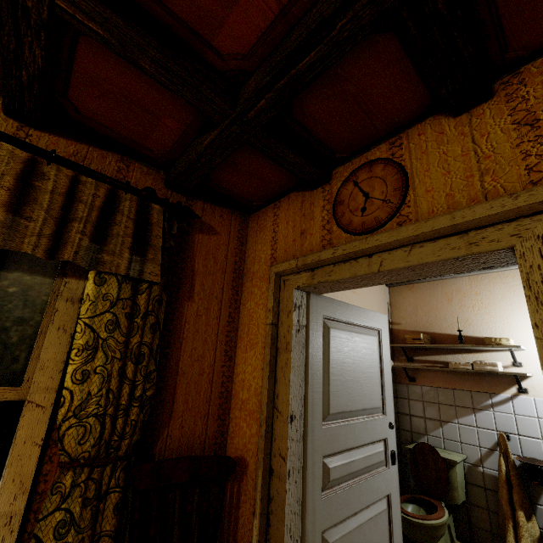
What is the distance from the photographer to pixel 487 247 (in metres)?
1.05

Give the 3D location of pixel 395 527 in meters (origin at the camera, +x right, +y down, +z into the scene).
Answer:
(0.92, 1.89, 2.00)

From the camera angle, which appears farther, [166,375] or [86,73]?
[166,375]

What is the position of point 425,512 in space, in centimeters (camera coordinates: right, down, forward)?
(156, 244, 275)

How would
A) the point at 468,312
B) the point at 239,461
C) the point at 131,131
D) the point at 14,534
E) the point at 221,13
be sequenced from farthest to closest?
the point at 468,312
the point at 239,461
the point at 131,131
the point at 14,534
the point at 221,13

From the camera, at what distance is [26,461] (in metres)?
1.23

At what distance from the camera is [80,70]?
4.25 feet

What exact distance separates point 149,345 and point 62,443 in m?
0.54

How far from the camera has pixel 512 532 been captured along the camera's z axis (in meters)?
2.44

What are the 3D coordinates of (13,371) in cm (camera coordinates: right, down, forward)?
(-125, 48, 131)

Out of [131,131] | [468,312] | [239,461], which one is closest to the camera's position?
[131,131]

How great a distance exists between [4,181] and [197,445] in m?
1.79

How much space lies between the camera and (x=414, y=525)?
244 centimetres

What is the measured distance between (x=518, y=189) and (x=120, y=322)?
191 cm

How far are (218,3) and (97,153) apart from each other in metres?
1.15

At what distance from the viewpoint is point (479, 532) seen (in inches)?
108

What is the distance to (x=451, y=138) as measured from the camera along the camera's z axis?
1271 mm

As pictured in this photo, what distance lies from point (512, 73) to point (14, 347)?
259 cm

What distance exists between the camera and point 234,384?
2012 mm

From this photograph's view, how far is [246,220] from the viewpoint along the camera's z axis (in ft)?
7.95

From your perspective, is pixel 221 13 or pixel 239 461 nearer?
pixel 221 13

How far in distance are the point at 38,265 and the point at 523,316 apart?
166 inches

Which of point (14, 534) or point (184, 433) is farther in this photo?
point (184, 433)
